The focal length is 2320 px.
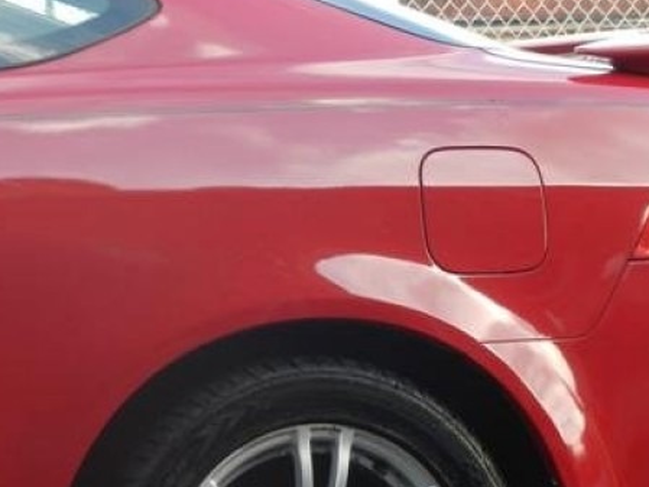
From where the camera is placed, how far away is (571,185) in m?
3.82

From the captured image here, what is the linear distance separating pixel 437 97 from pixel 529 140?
0.55 feet

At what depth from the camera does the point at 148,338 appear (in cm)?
357

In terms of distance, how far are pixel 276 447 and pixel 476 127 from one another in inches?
24.2

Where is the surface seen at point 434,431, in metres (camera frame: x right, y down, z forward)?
(0.18, 0.30, 3.71)

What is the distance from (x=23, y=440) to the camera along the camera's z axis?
3540 mm

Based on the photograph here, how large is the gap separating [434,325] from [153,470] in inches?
19.8

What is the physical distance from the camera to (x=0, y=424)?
3531 millimetres

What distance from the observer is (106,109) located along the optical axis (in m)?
3.64

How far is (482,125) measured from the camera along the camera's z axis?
12.5 ft

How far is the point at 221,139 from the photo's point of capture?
3.67m

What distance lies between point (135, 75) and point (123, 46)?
0.21 feet

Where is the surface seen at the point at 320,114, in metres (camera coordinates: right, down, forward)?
(-0.01, -0.21, 3.72)

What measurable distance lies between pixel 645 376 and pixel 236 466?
2.30 feet

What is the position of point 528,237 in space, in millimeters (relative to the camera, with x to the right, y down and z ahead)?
(330, -9, 3778)

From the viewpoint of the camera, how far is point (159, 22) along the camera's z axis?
12.4 feet

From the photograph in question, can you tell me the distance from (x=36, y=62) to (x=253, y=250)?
464mm

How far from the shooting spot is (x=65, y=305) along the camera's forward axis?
3553mm
